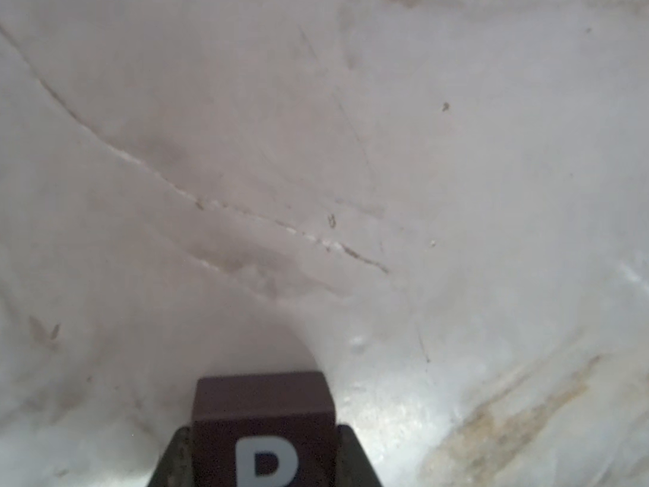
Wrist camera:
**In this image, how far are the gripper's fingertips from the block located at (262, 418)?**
0.020 m

